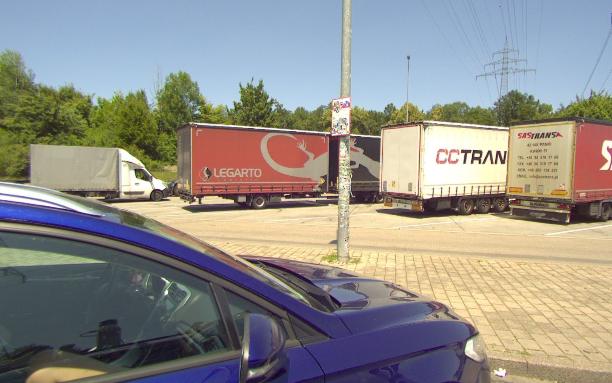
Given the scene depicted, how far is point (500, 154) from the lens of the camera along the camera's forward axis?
19.0 metres

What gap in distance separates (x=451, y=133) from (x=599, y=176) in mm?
6045

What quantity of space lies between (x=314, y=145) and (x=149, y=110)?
29.3 m

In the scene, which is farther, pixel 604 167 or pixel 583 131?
pixel 604 167

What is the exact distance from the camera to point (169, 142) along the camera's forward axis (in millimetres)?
40340

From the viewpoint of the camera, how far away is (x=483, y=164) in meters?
18.3

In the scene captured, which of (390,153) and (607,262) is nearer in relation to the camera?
(607,262)

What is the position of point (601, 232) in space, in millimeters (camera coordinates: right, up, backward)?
(9654, -1297, -12624)

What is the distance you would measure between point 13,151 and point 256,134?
870 inches

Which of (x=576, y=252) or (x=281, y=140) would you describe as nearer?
(x=576, y=252)

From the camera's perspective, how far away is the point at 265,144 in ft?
62.8

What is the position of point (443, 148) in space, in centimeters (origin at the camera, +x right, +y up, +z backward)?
(602, 181, -1670)

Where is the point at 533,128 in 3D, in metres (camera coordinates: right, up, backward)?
(9.27, 2.48, -15.60)

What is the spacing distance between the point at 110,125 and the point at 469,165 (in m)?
35.1

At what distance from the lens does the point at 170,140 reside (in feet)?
131

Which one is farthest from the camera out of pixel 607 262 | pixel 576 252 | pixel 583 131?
pixel 583 131

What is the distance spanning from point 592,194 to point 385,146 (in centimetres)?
846

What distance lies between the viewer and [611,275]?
5.96 meters

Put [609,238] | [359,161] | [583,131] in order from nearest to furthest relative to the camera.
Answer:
[609,238] < [583,131] < [359,161]

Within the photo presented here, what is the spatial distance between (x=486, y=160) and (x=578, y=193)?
166 inches

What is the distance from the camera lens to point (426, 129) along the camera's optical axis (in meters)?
16.0

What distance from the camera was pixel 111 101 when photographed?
137ft

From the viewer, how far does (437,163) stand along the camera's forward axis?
16.5 meters
